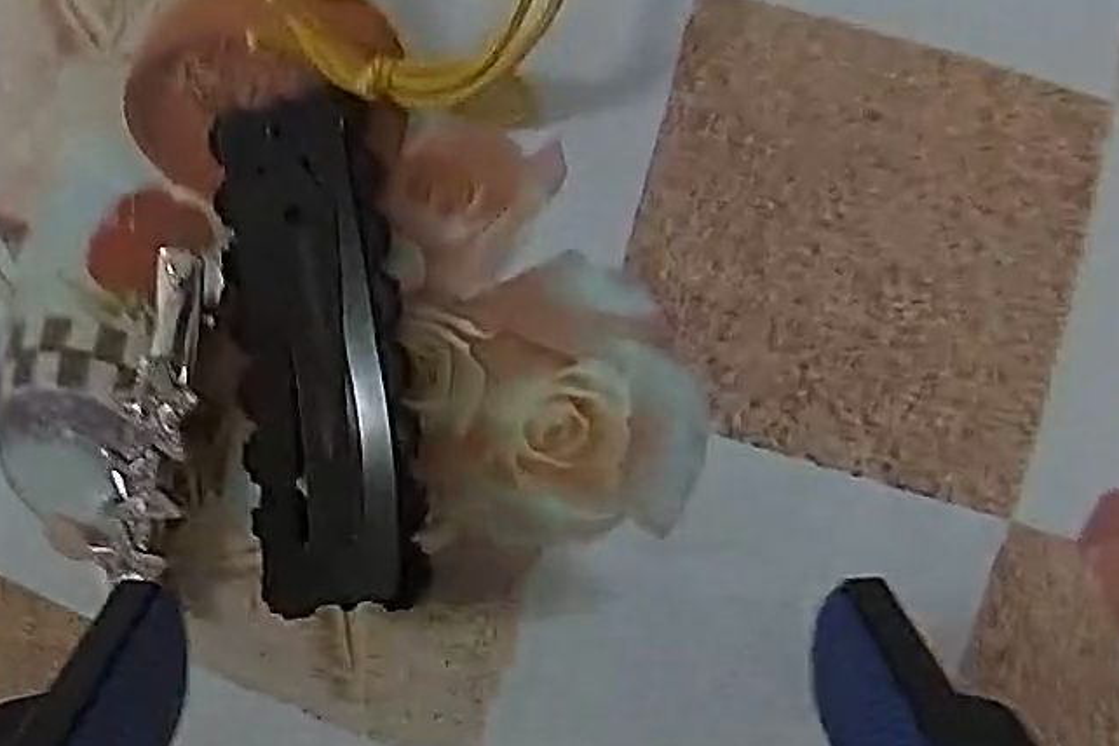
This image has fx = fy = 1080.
Answer: to be horizontally centred in the photo, the black hair clip near column 316, row 354 moves right.
From the silver clip near column 161, row 424, the spot where the black hair clip near column 316, row 354 is lies, in the camera's frame, 3 centimeters to the right, 1 centimeter up and 1 centimeter back.
